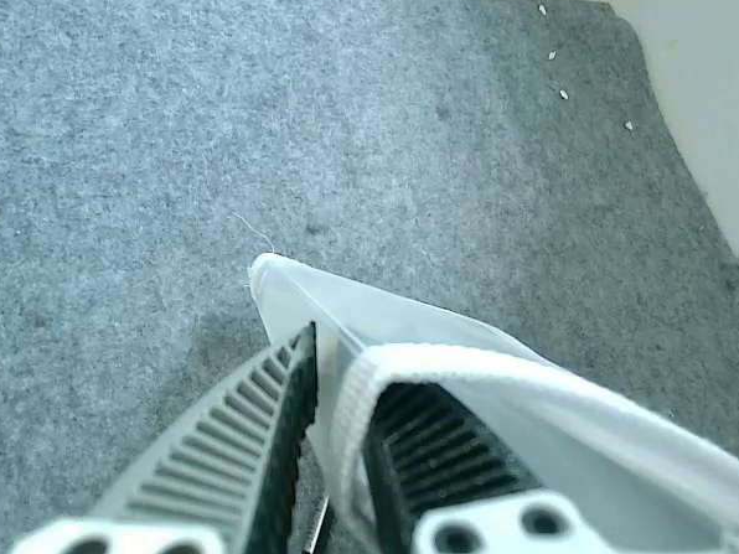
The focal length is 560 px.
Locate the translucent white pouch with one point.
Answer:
(370, 316)

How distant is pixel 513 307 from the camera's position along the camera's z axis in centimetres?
39.5

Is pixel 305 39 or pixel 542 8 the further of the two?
pixel 542 8

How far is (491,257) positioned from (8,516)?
0.319m

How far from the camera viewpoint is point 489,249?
409 millimetres

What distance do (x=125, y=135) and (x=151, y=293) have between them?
108 millimetres

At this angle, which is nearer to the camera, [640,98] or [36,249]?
[36,249]

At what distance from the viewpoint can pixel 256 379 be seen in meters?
0.119

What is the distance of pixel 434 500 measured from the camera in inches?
3.46

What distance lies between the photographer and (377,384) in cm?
10.9

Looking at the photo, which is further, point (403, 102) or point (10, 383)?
point (403, 102)

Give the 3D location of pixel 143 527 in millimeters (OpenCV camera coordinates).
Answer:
(-30, 33, 74)

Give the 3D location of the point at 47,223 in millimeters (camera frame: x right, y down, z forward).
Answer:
(-178, -29, 315)

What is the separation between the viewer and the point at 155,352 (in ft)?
0.998

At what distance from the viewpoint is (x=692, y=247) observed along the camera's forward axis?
1.598 feet

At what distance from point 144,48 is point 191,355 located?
0.220m

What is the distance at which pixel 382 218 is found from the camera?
15.37 inches

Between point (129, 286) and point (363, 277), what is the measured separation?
0.139m
